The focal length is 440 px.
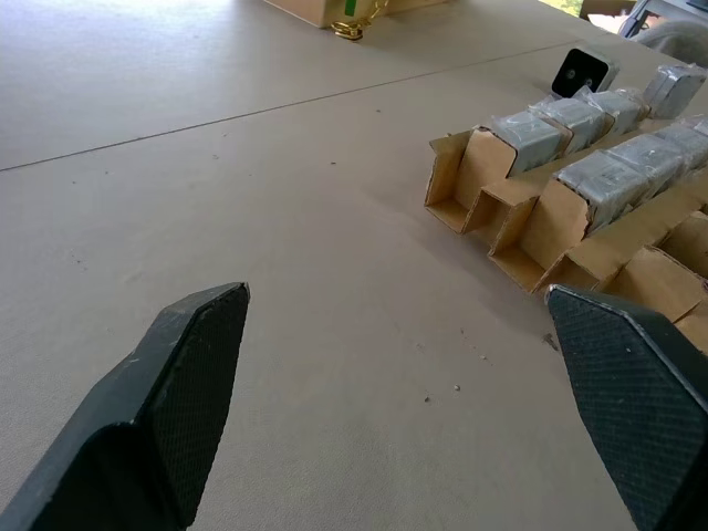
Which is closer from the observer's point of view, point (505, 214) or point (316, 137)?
point (505, 214)

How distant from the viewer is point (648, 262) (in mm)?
169

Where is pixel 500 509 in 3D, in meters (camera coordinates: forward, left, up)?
(0.137, -0.046, -0.077)

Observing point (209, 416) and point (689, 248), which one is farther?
point (689, 248)

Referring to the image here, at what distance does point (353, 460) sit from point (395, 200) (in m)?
0.139

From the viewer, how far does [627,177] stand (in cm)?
19.8

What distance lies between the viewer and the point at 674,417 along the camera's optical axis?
62mm

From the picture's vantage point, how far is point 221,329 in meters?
0.084

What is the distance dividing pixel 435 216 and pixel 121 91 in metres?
0.198

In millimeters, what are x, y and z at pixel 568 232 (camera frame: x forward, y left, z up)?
(193, -95, 16)

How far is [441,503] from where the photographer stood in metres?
0.135

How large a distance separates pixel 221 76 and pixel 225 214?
13.8 centimetres

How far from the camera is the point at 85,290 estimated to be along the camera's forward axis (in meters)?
0.161

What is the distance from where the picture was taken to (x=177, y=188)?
0.207 meters

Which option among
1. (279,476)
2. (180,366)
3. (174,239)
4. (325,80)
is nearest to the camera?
(180,366)

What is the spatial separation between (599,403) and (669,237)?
0.557 feet

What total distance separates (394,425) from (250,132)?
18.2 centimetres

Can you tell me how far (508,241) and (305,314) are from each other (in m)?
0.105

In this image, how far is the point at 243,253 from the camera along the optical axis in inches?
7.40

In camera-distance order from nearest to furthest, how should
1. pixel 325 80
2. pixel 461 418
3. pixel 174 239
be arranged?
pixel 461 418 → pixel 174 239 → pixel 325 80

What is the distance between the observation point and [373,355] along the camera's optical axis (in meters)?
0.167

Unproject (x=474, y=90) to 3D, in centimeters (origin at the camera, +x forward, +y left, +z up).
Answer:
(35.5, -9.8, 14.7)

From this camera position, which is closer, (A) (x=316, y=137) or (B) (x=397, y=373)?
(B) (x=397, y=373)
